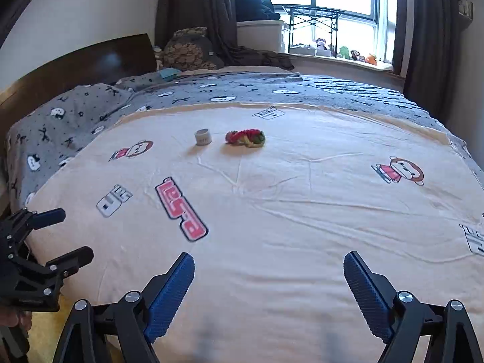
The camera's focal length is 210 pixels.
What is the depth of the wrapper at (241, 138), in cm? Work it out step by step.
True span: about 7.7 cm
Edges: (225, 138), (265, 138)
Apparent span = 265 - 225 = 40 px
Distance = focal length * true span / apparent span = 210 * 7.7 / 40 = 40.4 cm
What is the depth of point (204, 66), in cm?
135.5
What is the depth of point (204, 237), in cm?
22.7
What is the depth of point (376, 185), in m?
0.292
